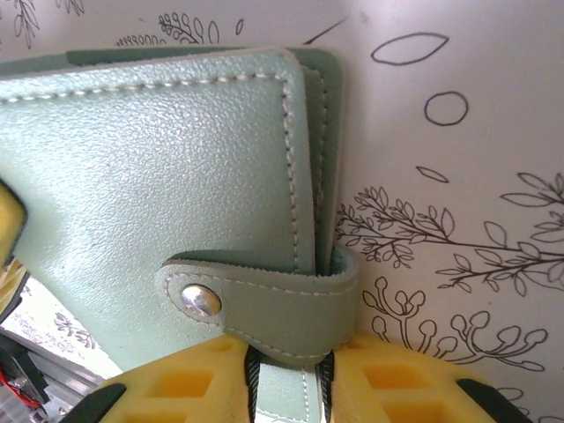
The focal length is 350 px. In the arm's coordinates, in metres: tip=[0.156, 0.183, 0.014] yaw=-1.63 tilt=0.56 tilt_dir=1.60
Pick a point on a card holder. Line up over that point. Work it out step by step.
Card holder: at (159, 176)
Going straight down, the gripper lands at: (288, 342)
Error right in the picture ≈ -0.022 m
Error up in the picture ≈ 0.049 m
Picture right, in the arm's axes = (cos(yaw), sin(yaw)) = (cos(-1.63), sin(-1.63)) = (-0.059, -0.998)
Picture up, in the arm's axes = (-sin(yaw), cos(yaw)) = (0.998, -0.059)
Move = error right × picture right + error up × picture up = -0.022 × (-0.059, -0.998) + 0.049 × (0.998, -0.059) = (0.050, 0.019) m
Goal = tip + move = (0.156, 0.183) + (0.050, 0.019) = (0.206, 0.202) m
Length of the move = √(0.050² + 0.019²) = 0.053 m
Lined up to begin with (within 0.02 m)? 0.053 ≥ 0.02, so no
